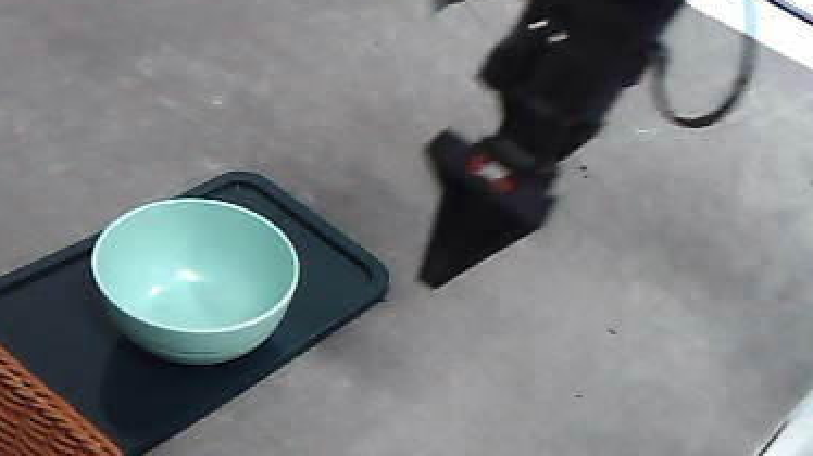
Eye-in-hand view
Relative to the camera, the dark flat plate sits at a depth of 694mm.
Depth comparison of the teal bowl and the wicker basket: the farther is the teal bowl.
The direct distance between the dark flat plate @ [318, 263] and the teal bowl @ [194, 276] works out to 92mm.
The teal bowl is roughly 119mm across.
